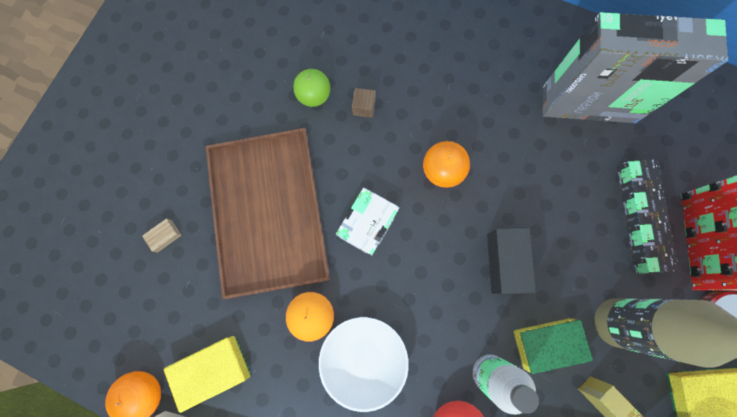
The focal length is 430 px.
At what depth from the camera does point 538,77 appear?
0.769 meters

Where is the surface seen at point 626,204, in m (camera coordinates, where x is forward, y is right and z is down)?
(0.710, 0.425, -0.006)

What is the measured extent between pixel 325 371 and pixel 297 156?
0.357 m

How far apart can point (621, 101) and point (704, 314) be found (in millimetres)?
346

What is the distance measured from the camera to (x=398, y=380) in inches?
25.54

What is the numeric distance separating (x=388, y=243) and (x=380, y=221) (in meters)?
0.045

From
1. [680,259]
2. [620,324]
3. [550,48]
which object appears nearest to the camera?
[620,324]

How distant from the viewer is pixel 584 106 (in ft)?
2.305

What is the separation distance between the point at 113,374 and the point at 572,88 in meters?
0.849

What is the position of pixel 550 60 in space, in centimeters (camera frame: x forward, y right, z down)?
(77.5, 32.7, -26.6)

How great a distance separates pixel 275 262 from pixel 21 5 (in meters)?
2.077

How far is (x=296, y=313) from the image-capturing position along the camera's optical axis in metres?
0.640

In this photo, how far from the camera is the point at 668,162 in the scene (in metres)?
0.731

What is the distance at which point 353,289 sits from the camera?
0.708 metres

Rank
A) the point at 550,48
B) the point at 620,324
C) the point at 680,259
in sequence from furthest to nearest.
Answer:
the point at 550,48 > the point at 680,259 > the point at 620,324

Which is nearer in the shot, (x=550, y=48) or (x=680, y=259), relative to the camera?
(x=680, y=259)

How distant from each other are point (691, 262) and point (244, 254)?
0.727m

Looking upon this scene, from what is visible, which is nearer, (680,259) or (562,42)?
(680,259)

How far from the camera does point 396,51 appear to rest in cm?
78.9

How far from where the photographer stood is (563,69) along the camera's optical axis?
675 millimetres

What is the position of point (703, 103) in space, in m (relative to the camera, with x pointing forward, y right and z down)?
(0.749, 0.582, -0.182)

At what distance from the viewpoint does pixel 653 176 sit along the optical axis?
69.0 centimetres
